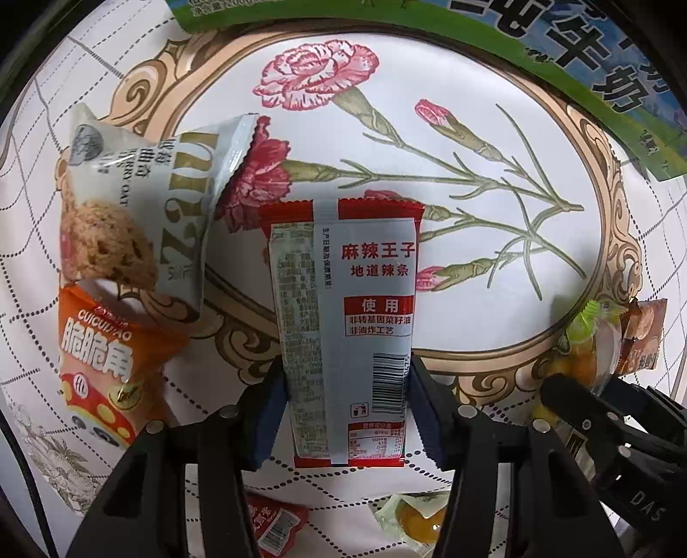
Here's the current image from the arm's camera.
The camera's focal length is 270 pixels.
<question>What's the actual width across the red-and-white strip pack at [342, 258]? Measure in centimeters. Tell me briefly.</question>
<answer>I'd estimate 4.9 cm.</answer>
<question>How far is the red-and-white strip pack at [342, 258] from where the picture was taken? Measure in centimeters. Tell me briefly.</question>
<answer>Roughly 8.9 cm from the viewpoint.</answer>
